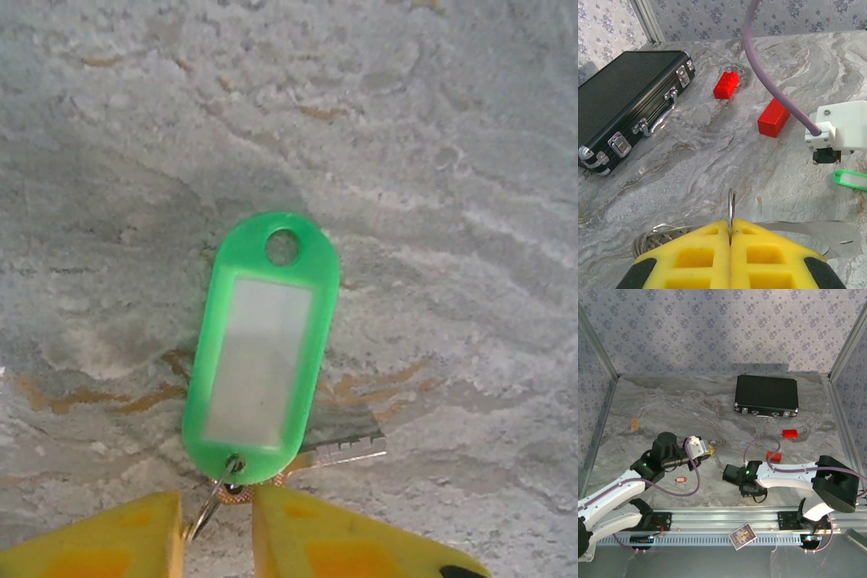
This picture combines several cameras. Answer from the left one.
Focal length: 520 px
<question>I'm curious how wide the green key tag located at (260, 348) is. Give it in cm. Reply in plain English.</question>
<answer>Best guess: 2.2 cm.</answer>
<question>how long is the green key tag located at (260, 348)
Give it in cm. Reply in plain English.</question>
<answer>around 5.1 cm</answer>
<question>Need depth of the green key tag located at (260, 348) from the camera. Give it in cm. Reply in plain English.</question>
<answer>Around 9.1 cm.</answer>
